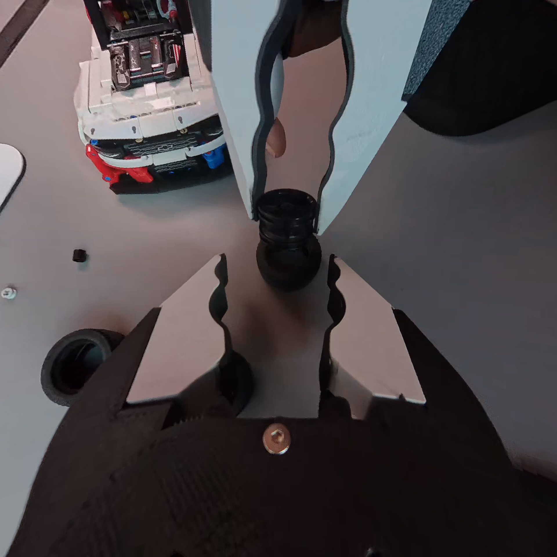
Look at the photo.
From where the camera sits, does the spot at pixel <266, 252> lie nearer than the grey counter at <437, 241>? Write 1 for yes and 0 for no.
1

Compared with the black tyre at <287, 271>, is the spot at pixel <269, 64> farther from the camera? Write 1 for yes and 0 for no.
0

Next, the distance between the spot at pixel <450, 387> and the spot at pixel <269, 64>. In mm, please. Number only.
131

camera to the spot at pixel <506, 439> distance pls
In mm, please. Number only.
135

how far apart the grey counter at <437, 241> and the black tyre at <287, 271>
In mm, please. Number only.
118

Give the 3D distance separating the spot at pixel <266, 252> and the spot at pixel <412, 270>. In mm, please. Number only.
107

